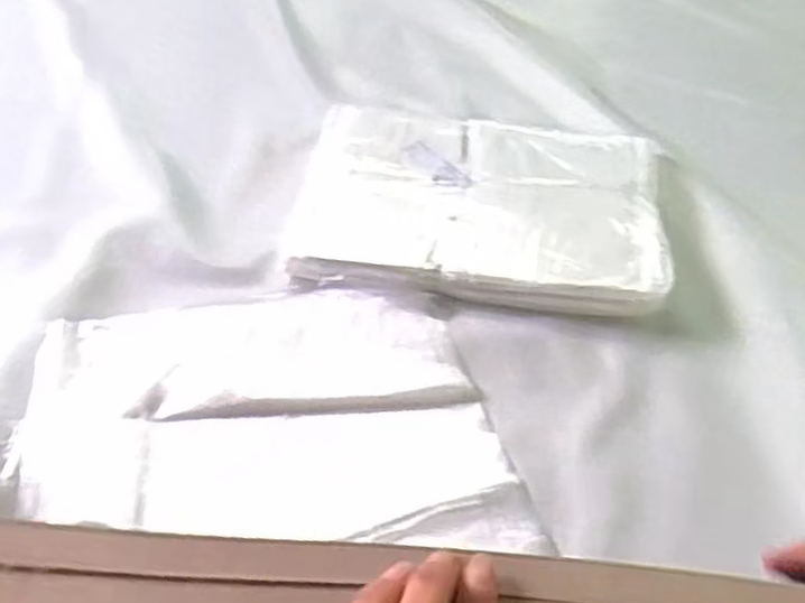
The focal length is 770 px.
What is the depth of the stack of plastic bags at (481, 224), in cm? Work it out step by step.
Endpoints: (294, 212), (671, 253)
True size ≈ 35.0 cm
Size in pixels = √((671 − 294)² + (253 − 212)²) = 379 px
Depth = focal length × true size ÷ size in pixels = 770 × 35.0 ÷ 379 = 71.1 cm
